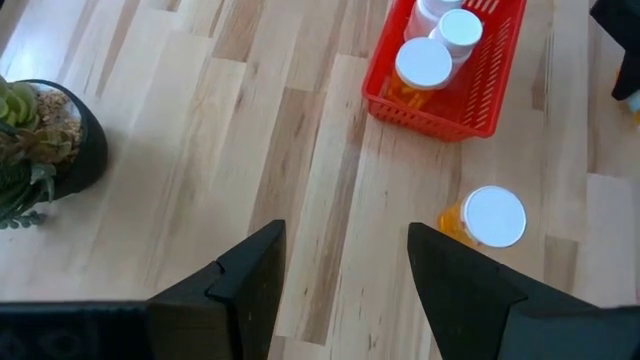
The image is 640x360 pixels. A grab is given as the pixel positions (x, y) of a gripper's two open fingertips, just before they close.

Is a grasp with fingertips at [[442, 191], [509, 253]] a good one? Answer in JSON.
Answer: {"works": true}

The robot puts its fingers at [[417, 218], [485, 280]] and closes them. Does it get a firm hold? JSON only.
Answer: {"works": false, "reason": "slips"}

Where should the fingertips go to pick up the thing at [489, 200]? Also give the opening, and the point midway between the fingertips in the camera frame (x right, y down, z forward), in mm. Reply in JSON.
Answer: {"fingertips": [[462, 182], [490, 262]], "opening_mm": 67, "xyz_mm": [125, 31, 262]}

